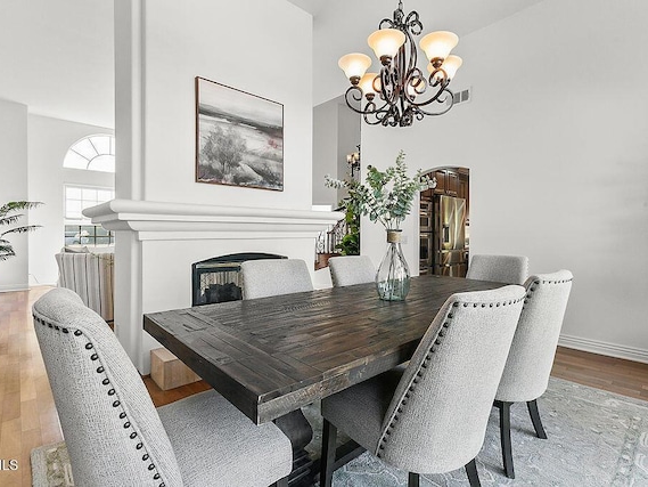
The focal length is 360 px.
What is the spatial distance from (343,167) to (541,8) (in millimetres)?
4718

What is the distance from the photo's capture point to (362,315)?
5.30 feet

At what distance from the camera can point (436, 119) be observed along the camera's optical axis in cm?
443

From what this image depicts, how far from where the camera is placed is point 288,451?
107 centimetres

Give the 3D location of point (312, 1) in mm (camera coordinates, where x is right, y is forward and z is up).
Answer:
(-114, 3661, 2473)

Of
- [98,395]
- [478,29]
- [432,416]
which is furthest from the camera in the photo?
[478,29]

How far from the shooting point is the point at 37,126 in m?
7.12

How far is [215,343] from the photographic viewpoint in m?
1.19

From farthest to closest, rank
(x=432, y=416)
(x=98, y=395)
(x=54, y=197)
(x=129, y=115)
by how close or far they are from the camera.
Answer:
(x=54, y=197) > (x=129, y=115) > (x=432, y=416) > (x=98, y=395)

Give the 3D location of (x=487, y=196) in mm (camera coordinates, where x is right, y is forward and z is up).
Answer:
(1855, 3996, 528)

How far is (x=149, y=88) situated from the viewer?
2734mm

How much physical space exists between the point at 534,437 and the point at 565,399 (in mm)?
637

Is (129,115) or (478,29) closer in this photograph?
(129,115)

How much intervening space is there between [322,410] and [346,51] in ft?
14.3

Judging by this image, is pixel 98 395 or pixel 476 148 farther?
pixel 476 148

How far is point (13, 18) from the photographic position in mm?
3944

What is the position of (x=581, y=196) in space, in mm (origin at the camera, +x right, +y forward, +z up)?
(2442, 3335, 443)

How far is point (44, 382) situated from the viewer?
2.58 metres

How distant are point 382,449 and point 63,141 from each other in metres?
8.82

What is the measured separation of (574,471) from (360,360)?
52.9 inches

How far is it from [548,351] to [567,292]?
11.2 inches

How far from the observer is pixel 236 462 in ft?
3.18

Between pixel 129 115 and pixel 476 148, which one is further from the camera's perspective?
pixel 476 148
